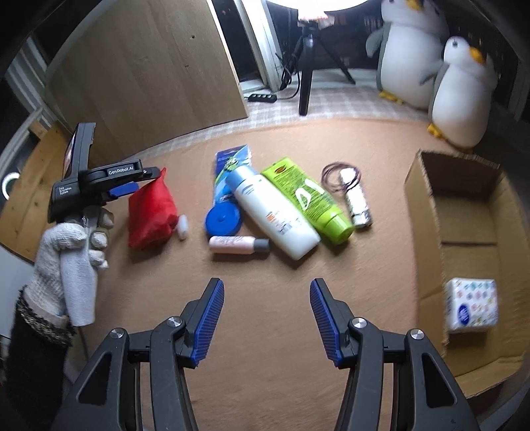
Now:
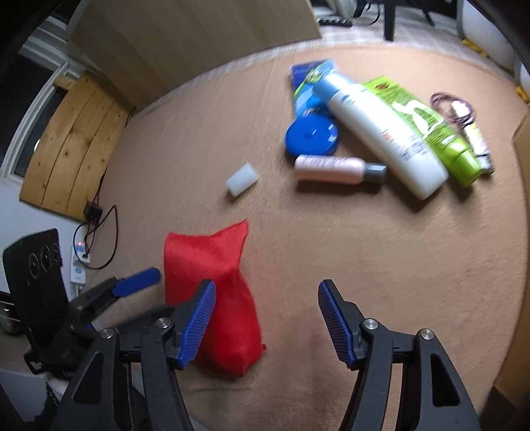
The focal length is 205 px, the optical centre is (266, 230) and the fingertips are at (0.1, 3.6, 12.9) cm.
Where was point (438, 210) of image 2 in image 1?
[313, 264]
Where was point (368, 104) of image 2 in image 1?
[262, 191]
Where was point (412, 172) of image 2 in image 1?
[287, 243]
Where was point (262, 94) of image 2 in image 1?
[195, 177]
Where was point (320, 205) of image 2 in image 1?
[227, 270]
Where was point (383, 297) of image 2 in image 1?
[274, 329]
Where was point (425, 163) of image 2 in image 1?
[298, 234]
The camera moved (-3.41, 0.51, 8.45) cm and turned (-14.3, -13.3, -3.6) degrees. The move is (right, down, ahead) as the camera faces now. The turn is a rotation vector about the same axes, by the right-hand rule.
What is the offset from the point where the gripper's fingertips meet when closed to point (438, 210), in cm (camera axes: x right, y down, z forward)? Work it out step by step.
In image 1: (313, 264)
Lens distortion: too large to triangulate
Estimated depth ≈ 11.8 cm
Right of the camera ≈ 13.5 cm
Down from the camera ≈ -1.6 cm
From the fingertips = (right, down, depth) - fingertips = (13.5, -1.6, 11.8) - (0.1, 3.6, 12.9) = (13.4, -5.2, -1.1) cm
Would closing now pinch that exact spot? no
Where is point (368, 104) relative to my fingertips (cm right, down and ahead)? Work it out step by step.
In image 1: (262, 191)
Lens distortion: too large to triangulate
Estimated depth ≈ 13.2 cm
Right of the camera ≈ 8.5 cm
Down from the camera ≈ -10.5 cm
From the fingertips = (right, down, depth) - fingertips = (8.5, -10.5, 13.2) - (0.1, 3.6, 12.9) = (8.4, -14.1, 0.3) cm
Would closing now pinch that exact spot? no
